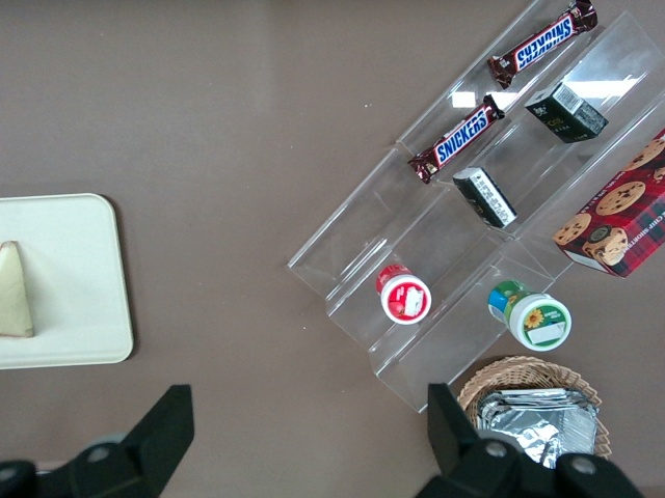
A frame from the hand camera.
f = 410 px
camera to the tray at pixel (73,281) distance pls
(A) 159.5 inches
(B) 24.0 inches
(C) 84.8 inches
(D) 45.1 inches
(B)
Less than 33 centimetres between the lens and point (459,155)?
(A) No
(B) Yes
(A)
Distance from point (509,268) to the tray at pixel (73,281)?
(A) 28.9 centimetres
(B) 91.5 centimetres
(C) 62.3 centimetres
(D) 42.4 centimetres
(C)
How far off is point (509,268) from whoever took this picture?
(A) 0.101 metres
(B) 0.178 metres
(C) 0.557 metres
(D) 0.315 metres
(C)
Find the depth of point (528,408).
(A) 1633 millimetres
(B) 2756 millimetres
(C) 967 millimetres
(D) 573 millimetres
(D)
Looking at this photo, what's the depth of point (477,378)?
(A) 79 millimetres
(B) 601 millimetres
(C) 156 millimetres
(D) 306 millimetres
(B)
